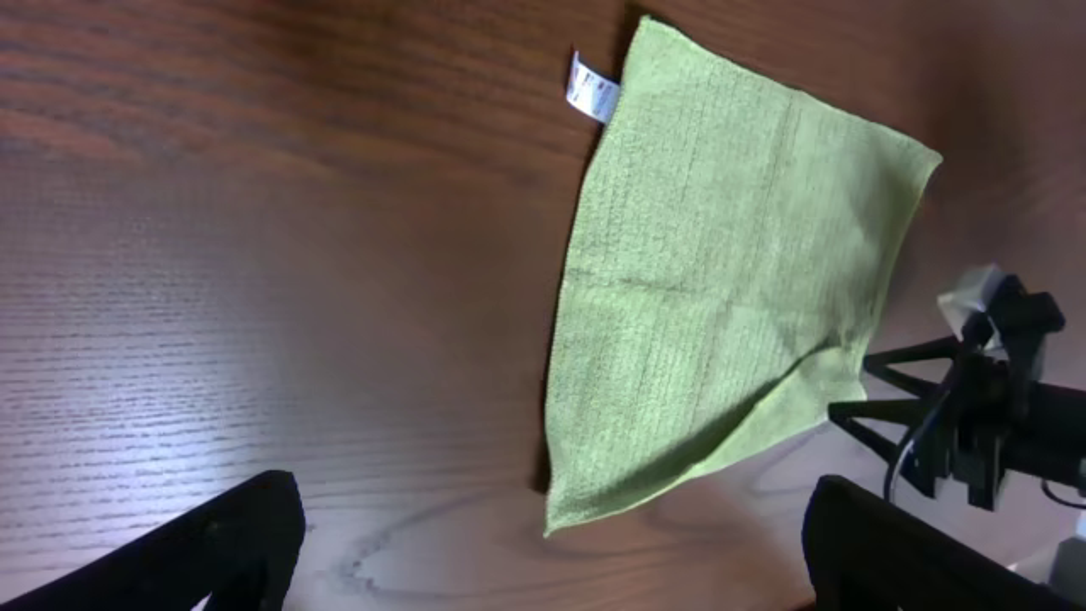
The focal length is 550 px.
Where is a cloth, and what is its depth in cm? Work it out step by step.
Location: (752, 189)
Opposite edges: (656, 494), (789, 89)
Size in pixels = sqrt((789 - 656)**2 + (494 - 89)**2) = 426 px
True size ~ 29.4 cm
Distance from the camera = focal length * true size / size in pixels = 550 * 29.4 / 426 = 38.0 cm
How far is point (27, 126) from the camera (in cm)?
20.5
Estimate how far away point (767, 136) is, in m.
0.373
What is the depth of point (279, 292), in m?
0.257
